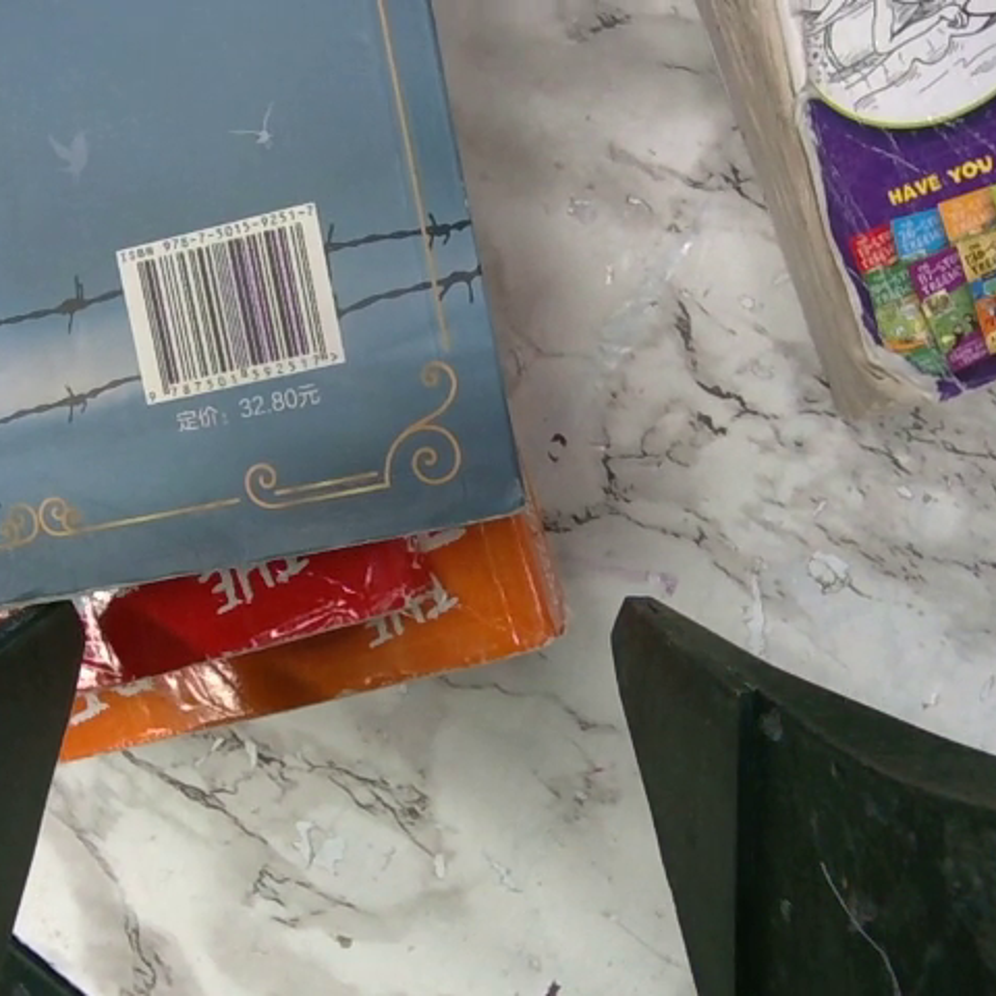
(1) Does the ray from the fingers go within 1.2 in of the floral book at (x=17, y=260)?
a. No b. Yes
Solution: a
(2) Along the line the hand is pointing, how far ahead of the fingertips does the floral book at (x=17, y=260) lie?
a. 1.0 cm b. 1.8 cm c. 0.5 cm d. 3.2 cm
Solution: d
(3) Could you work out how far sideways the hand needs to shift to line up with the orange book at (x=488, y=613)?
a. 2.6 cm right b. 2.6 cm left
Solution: a
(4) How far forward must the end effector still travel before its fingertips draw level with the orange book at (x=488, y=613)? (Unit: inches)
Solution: 0.2 in
